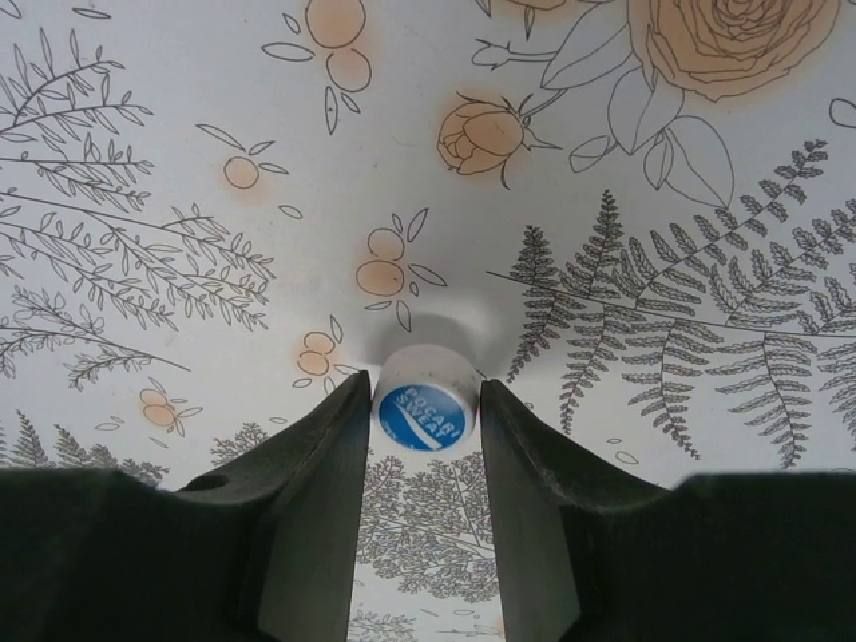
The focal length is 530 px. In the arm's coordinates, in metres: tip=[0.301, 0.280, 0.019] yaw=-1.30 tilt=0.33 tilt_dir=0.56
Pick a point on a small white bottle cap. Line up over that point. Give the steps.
Small white bottle cap: at (425, 393)
Where the gripper would land: (424, 386)
Error right in the image ≈ 0.001 m
Error up in the image ≈ 0.007 m
Image right, in the arm's axes = (cos(yaw), sin(yaw)) = (cos(-1.30), sin(-1.30)) = (0.267, -0.964)
Image up, in the arm's axes = (-sin(yaw), cos(yaw)) = (0.964, 0.267)
Move = error right × image right + error up × image up = 0.001 × (0.267, -0.964) + 0.007 × (0.964, 0.267) = (0.007, 0.001) m
Goal = tip + move = (0.301, 0.280) + (0.007, 0.001) = (0.308, 0.281) m
Length of the move = √(0.007² + 0.001²) = 0.007 m
Lined up before moving (within 0.02 m)? 0.007 < 0.02, so yes
